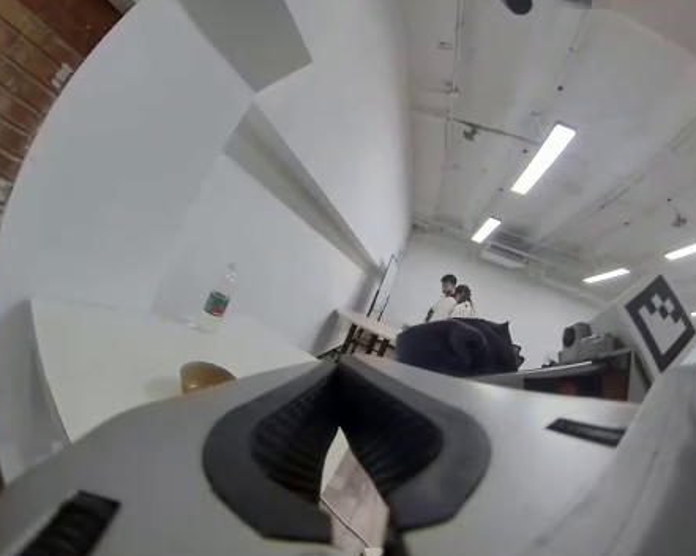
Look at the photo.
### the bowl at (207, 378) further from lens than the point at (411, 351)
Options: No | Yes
Yes

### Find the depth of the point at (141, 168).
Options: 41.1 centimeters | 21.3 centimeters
41.1 centimeters

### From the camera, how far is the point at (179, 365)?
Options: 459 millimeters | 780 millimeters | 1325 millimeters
459 millimeters

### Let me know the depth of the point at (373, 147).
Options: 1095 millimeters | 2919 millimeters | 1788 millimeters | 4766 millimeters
1788 millimeters

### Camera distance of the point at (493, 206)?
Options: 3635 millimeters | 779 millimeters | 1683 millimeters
3635 millimeters

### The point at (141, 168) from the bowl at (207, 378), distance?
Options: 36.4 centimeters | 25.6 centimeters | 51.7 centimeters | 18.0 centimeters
51.7 centimeters

